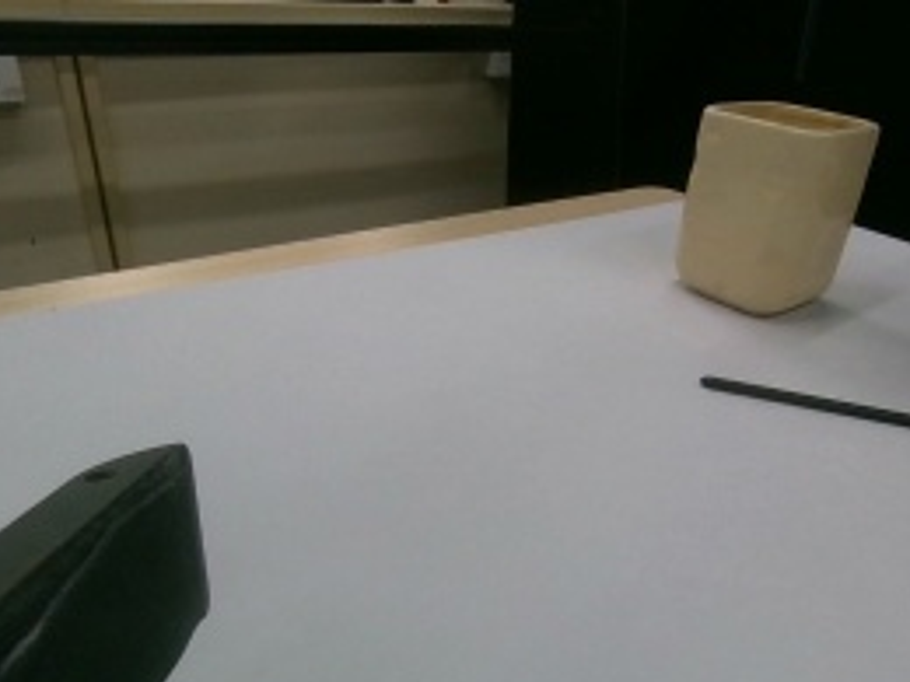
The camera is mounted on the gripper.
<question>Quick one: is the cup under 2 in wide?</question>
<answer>No</answer>
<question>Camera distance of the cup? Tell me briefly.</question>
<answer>16.8 in from the camera.</answer>
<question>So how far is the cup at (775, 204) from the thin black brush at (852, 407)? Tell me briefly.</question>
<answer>About 5.1 in apart.</answer>
